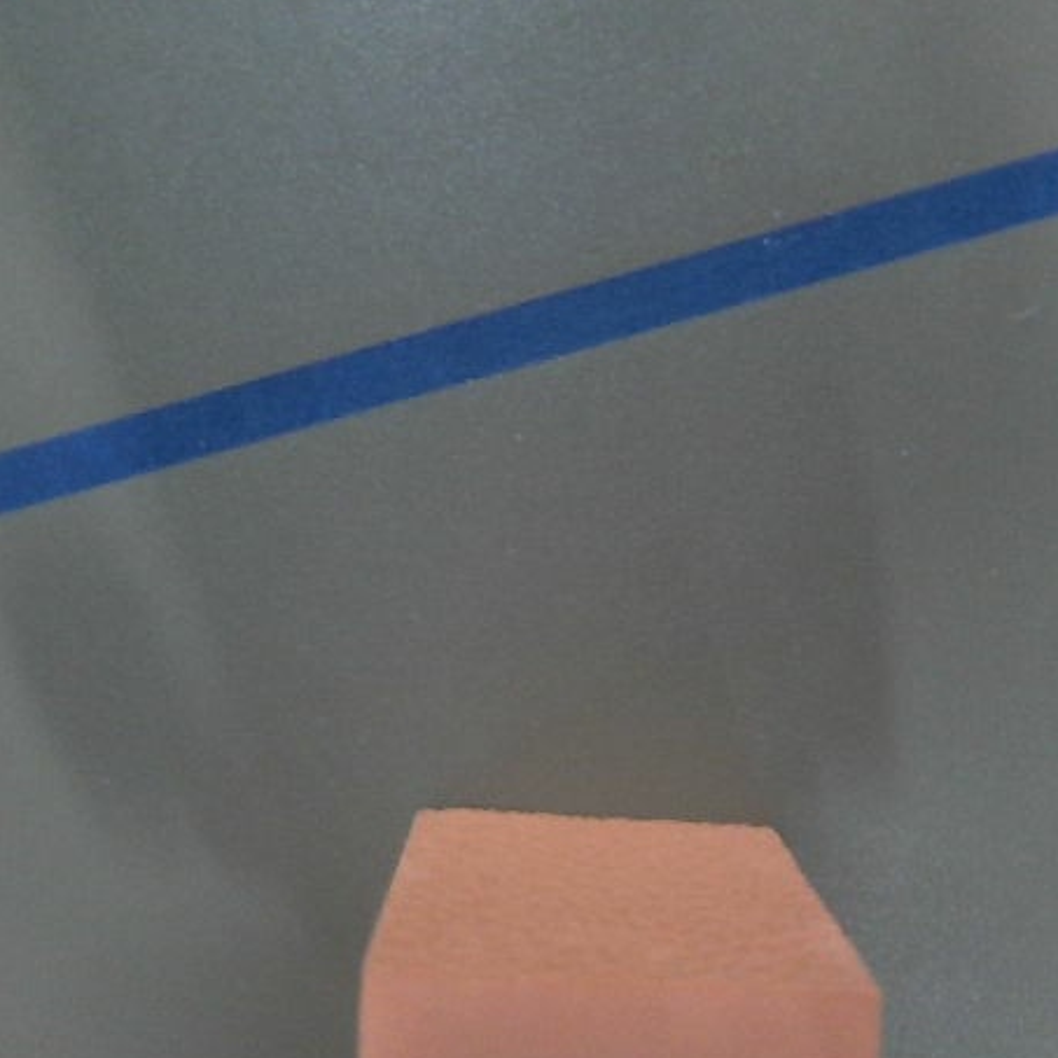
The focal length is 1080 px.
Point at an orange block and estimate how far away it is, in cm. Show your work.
Location: (564, 963)
Edges: (365, 959), (860, 959)
Size in pixels = 860 - 365 = 495 px
Real size ≈ 5.8 cm
Distance from the camera = focal length * real size / size in pixels = 1080 * 5.8 / 495 = 12.7 cm
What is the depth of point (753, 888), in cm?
15.3
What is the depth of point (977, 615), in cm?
18.3
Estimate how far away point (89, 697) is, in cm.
18.8
